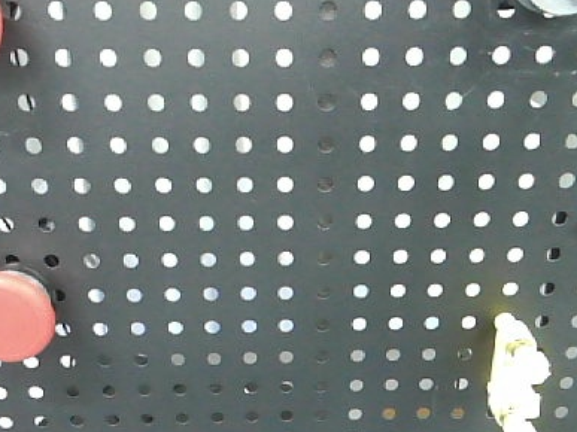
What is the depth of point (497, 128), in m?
0.280
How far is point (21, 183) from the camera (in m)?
0.284
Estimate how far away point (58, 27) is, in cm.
26.1
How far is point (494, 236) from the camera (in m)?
0.299
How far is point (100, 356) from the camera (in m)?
0.318
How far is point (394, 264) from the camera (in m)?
0.303
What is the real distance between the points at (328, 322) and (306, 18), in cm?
12.2
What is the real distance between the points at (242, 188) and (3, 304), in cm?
10.2
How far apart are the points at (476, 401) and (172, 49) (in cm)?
19.8
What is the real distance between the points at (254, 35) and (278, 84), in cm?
1.9
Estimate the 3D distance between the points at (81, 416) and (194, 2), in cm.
18.3
